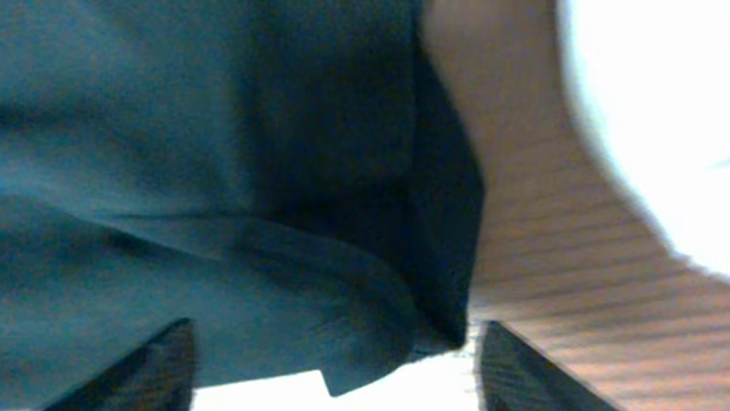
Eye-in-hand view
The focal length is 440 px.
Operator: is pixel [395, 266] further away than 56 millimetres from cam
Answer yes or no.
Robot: Yes
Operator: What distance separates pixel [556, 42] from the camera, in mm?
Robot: 121 millimetres
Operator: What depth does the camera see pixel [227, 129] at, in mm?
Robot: 130 millimetres
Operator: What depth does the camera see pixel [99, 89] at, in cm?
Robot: 13.3 centimetres
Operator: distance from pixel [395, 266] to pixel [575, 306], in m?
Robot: 0.052 metres
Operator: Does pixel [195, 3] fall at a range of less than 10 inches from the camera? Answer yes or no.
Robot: Yes
